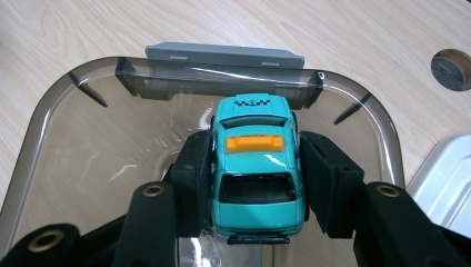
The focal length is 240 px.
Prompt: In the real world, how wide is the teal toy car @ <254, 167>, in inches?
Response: about 1.2 inches

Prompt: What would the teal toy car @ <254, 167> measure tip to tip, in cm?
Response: about 6.0 centimetres

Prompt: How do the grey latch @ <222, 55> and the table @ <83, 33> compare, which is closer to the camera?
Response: the grey latch

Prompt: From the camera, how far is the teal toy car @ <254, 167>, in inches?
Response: about 3.4 inches

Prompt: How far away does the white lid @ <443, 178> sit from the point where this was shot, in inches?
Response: about 8.6 inches

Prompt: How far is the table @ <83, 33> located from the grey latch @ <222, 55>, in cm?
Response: about 22.4 centimetres

